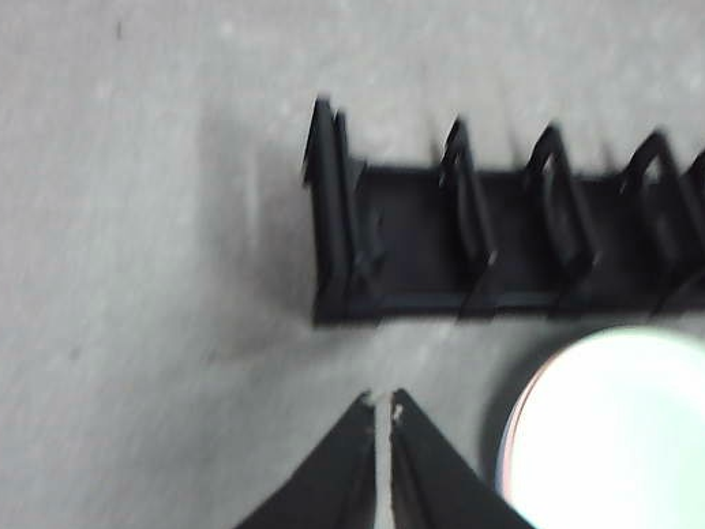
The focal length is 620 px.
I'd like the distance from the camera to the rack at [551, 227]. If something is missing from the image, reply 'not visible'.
around 41.4 centimeters

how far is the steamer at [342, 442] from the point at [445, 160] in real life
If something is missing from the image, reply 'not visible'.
not visible

